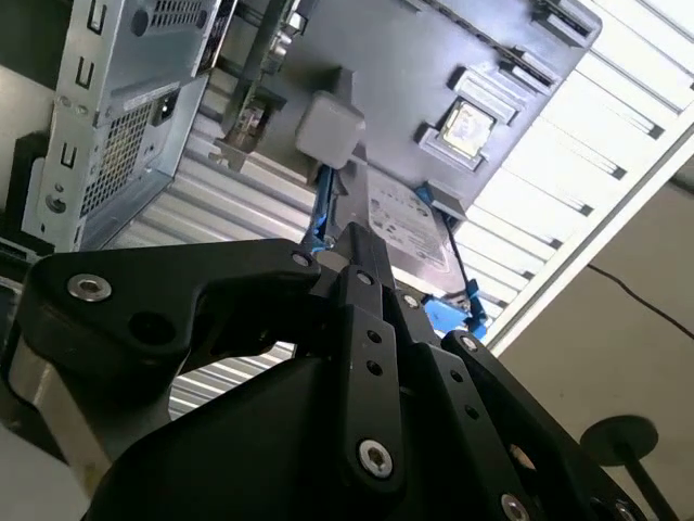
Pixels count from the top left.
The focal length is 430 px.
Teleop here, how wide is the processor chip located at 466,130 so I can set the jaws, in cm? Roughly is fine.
4 centimeters
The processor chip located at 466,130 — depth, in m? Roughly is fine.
0.33 meters
